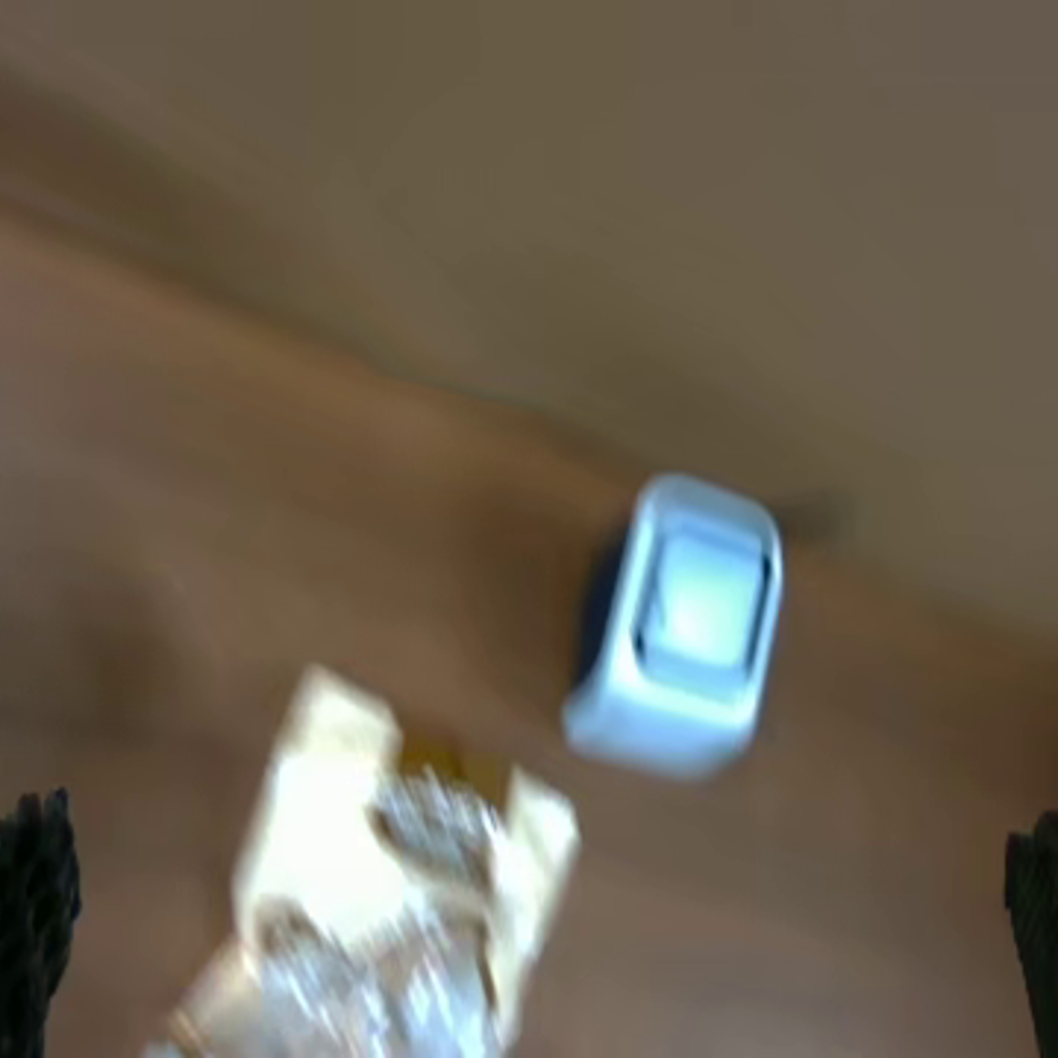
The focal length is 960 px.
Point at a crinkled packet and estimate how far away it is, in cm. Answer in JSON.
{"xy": [409, 847], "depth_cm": 41.5}
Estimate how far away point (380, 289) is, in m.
0.499
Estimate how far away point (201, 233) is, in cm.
48.4
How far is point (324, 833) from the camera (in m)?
0.398
